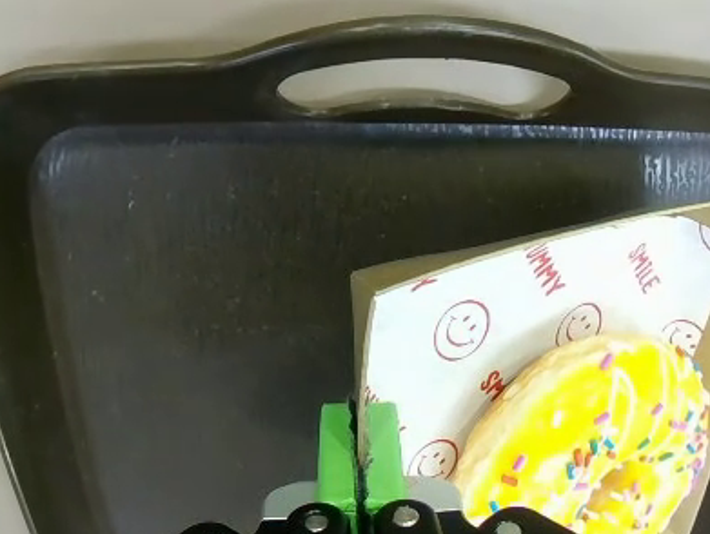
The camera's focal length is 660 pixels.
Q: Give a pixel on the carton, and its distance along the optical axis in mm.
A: (532,300), 167 mm
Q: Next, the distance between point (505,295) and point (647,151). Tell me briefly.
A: The 3D distance between point (505,295) and point (647,151) comes to 90 mm.
